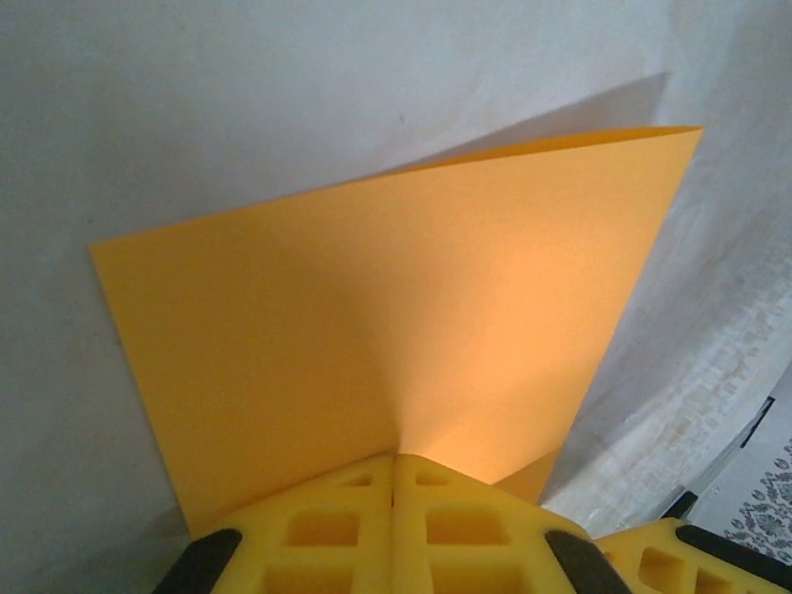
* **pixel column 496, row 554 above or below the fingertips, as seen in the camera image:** below
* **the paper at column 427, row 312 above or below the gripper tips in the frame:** above
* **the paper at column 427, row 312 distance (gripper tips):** 0.037m
